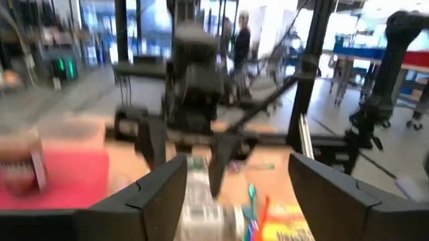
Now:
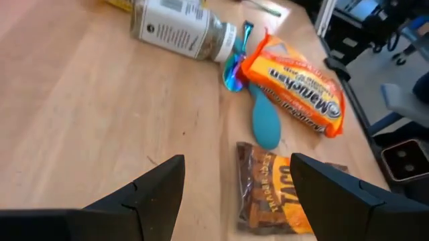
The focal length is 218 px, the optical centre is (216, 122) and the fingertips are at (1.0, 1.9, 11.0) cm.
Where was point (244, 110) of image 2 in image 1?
out of view
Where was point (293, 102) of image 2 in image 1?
out of view
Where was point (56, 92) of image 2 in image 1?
out of view
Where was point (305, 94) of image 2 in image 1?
out of view
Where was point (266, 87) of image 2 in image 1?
out of view
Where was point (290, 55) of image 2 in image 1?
[288, 212]
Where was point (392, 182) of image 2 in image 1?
out of view
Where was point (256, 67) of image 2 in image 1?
[266, 235]
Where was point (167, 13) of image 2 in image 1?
[197, 225]
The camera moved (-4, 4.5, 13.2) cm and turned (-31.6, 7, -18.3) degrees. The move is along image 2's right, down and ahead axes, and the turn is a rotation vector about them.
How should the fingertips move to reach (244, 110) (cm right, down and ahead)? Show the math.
Match in image 1: out of view, so can't triangulate
Depth ≈ 23.9 cm
Right of the camera = (x - centre x) * depth / focal length = (244 - 216) * 23.9 / 218 = 3.1 cm
Down from the camera = (y - centre y) * depth / focal length = (110 - 122) * 23.9 / 218 = -1.3 cm
From the fingertips = (right, down, depth) - fingertips = (3.1, -1.3, 23.9) - (1.0, 1.9, 11.0) = (2.1, -3.2, 12.9) cm
Is that point where the fingertips would close? no
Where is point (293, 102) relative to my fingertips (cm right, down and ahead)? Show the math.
Match in image 1: out of view, so can't triangulate
Depth ≈ 24.8 cm
Right of the camera = (x - centre x) * depth / focal length = (293 - 216) * 24.8 / 218 = 8.8 cm
Down from the camera = (y - centre y) * depth / focal length = (102 - 122) * 24.8 / 218 = -2.3 cm
From the fingertips = (right, down, depth) - fingertips = (8.8, -2.3, 24.8) - (1.0, 1.9, 11.0) = (7.8, -4.2, 13.8) cm
Is that point where the fingertips would close? no
